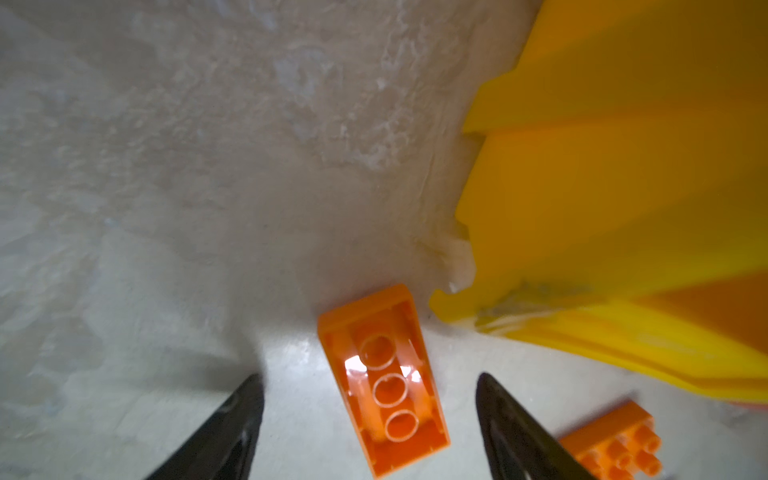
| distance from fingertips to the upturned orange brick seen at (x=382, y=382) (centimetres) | 0.6 |
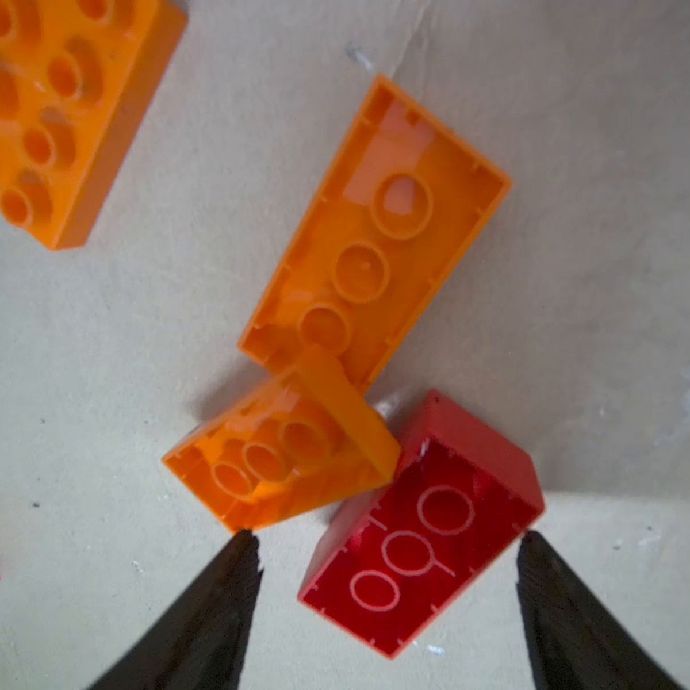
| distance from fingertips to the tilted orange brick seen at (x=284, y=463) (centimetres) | 3.3 |
